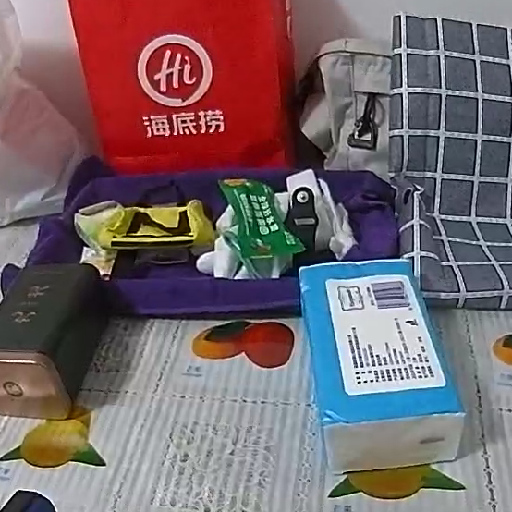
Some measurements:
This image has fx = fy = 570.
Held up at the same distance, which would hide a larger area of the wall behind it, the blue tissue pack or the grey checked cloth at (507, 128)?
=> The grey checked cloth.
If the blue tissue pack and the grey checked cloth at (507, 128) were each laid flat in a case, which would need the shorter case, the blue tissue pack or the grey checked cloth at (507, 128)?
=> The blue tissue pack.
If a spotlight crossed the photo starting at the right edge, would it light the blue tissue pack after or before lighting the centre?
=> Before.
Is the grey backpack at (347, 78)'s pixel x-coordinate less than half the image width?
=> No.
